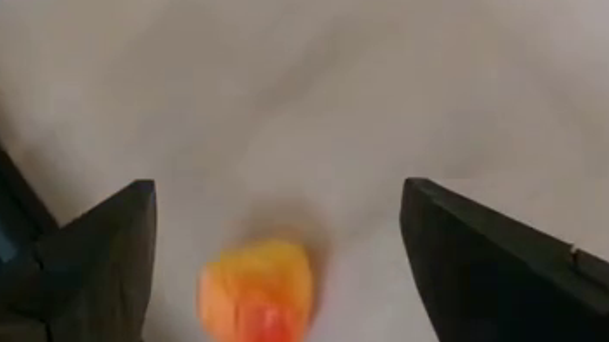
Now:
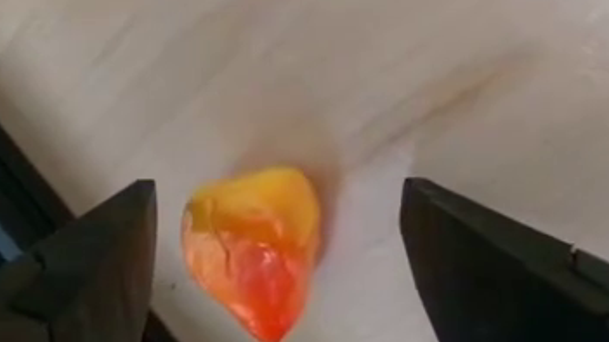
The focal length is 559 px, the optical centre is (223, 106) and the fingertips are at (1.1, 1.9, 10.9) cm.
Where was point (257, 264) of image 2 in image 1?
[260, 322]
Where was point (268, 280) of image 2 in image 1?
[268, 336]
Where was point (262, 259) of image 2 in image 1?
[265, 318]
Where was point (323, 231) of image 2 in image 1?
[317, 297]
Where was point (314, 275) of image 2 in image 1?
[309, 334]
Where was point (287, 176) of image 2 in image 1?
[286, 247]
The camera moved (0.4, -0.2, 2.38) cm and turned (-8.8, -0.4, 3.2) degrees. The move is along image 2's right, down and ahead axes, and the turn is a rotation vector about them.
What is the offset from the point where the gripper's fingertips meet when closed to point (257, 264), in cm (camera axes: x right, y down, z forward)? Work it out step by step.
Match in image 1: (260, 322)
Lens distortion: small
Corrected for the turn = (260, 322) rotated by (8.8, 0.4, -3.2) degrees = (271, 226)
Shift in y = 226 - 264 = -38 px
Pixels from centre = 226 - 106 = 120 px
Depth = (focal length * move down - pixels from centre * move ahead) / shift = (559 * (-0.2) - 120 * 2.38) / (-38) = (-111.8 - 285.6) / (-38) = -397.4 / (-38) = 10.5 cm
Right of the camera = (x - centre x) * depth / focal length = (257 - 223) * 10.5 / 559 = 0.6 cm
Down from the camera = (y - centre y) * depth / focal length = (264 - 106) * 10.5 / 559 = 3.0 cm
From the fingertips = (right, down, depth) - fingertips = (0.6, 3.0, 10.5) - (1.1, 1.9, 10.9) = (-0.5, 1.1, -0.4) cm
If I closed now, would that point be between the fingertips? yes
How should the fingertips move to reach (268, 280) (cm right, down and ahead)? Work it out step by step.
Match in image 1: (268, 336)
Lens distortion: small
Corrected for the turn = (268, 336) rotated by (8.8, 0.4, -3.2) degrees = (280, 238)
Shift in y = 238 - 280 = -42 px
Pixels from centre = 238 - 106 = 132 px
Depth = (focal length * move down - pixels from centre * move ahead) / shift = (559 * (-0.2) - 132 * 2.38) / (-42) = (-111.8 - 314.16) / (-42) = -425.96 / (-42) = 10.1 cm
Right of the camera = (x - centre x) * depth / focal length = (268 - 223) * 10.1 / 559 = 0.8 cm
Down from the camera = (y - centre y) * depth / focal length = (280 - 106) * 10.1 / 559 = 3.1 cm
From the fingertips = (right, down, depth) - fingertips = (0.8, 3.1, 10.1) - (1.1, 1.9, 10.9) = (-0.3, 1.2, -0.8) cm
If I closed now, would that point be between the fingertips? yes
